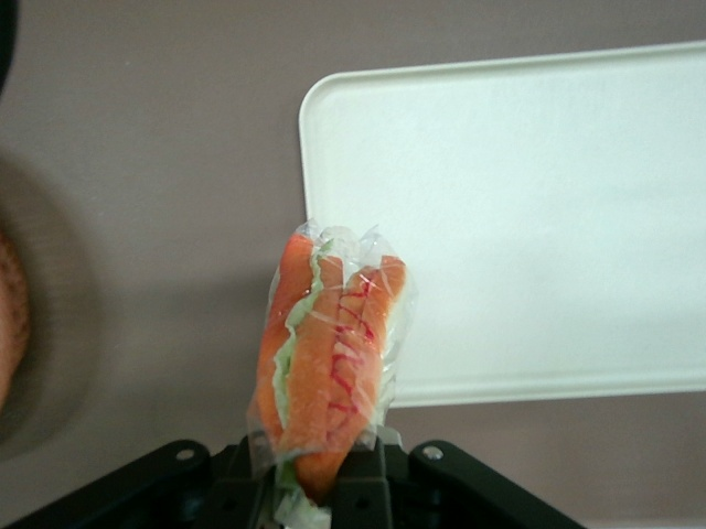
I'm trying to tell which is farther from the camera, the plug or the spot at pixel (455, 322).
I don't see a plug.
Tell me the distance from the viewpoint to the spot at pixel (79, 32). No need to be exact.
roughly 33 cm
